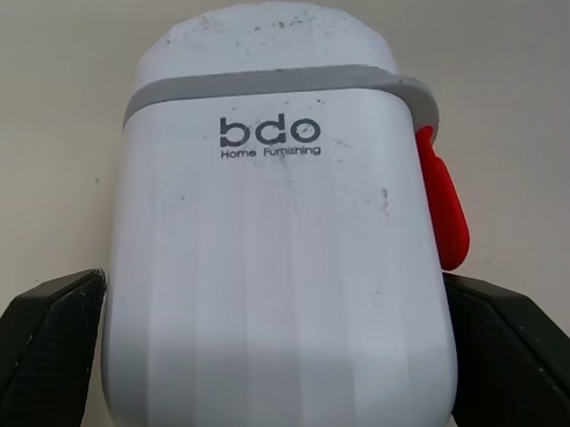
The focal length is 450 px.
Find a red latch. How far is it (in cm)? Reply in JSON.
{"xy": [442, 201], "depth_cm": 9.5}
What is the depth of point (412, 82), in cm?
9.3
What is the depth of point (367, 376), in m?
0.068
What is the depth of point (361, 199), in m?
0.078
